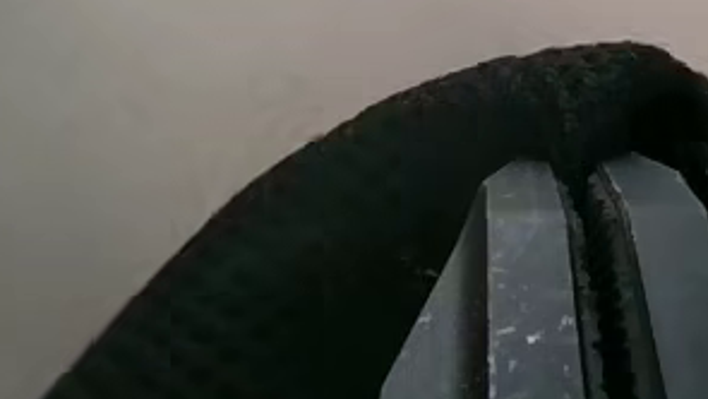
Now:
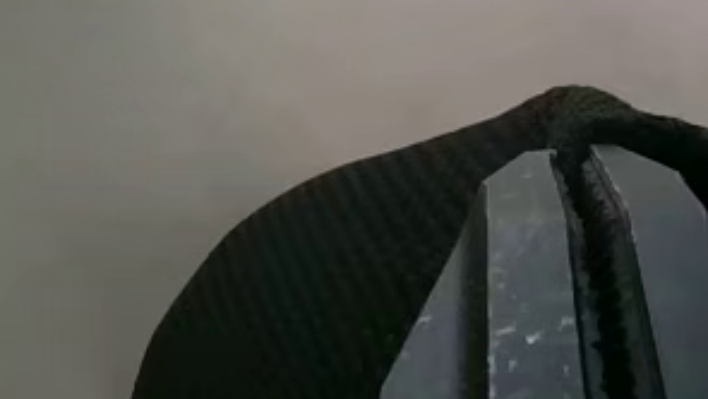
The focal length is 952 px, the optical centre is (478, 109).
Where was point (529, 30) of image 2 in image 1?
[410, 31]
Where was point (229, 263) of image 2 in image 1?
moved
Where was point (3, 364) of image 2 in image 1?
out of view
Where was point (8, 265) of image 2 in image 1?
out of view
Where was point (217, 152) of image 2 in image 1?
[42, 136]
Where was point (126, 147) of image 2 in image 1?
out of view
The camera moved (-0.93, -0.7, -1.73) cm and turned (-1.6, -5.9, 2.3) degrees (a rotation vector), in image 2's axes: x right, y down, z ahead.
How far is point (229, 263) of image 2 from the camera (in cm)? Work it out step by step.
Same point in image 1: it moved, so can't triangulate
Estimated depth ≈ 16.6 cm
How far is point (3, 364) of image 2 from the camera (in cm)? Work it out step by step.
Same point in image 1: out of view, so can't triangulate
Estimated depth ≈ 17.1 cm
